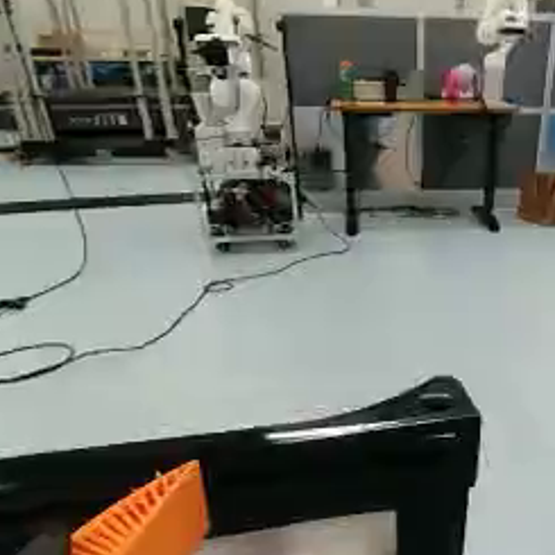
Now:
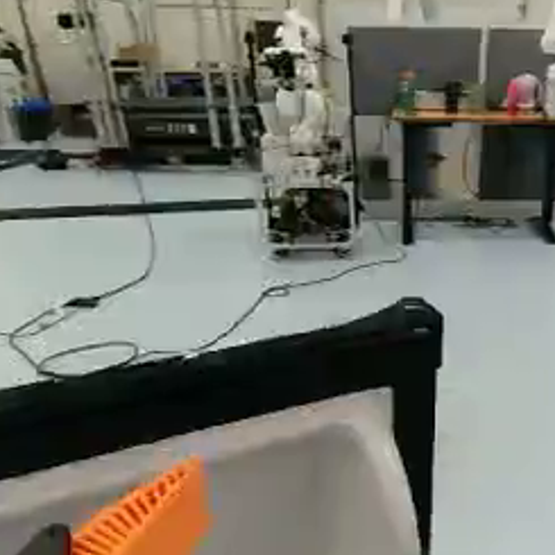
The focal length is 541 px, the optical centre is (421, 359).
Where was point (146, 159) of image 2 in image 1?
[72, 152]
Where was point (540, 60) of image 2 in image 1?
[476, 49]
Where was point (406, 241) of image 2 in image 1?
[351, 231]
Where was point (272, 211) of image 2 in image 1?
[211, 204]
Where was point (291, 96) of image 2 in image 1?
[225, 85]
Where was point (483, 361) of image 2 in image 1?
[431, 348]
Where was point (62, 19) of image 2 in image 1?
out of view
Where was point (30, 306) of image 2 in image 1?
out of view
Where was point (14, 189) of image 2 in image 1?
out of view
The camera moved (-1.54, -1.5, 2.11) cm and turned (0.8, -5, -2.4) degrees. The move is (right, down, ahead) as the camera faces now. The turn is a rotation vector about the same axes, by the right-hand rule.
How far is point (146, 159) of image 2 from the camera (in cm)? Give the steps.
In image 1: (72, 152)
Lens distortion: small
Corrected for the turn = (72, 152) rotated by (-0.8, 5, 2.4) degrees = (145, 158)
Parallax in x = 145 - 146 = -1 px, too small to triangulate
Estimated depth: about 535.7 cm
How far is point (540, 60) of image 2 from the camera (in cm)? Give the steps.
In image 1: (476, 49)
Lens distortion: small
Corrected for the turn = (476, 49) rotated by (-0.8, 5, 2.4) degrees = (537, 58)
Parallax in x = 537 - 540 = -3 px, too small to triangulate
Estimated depth: about 330.2 cm
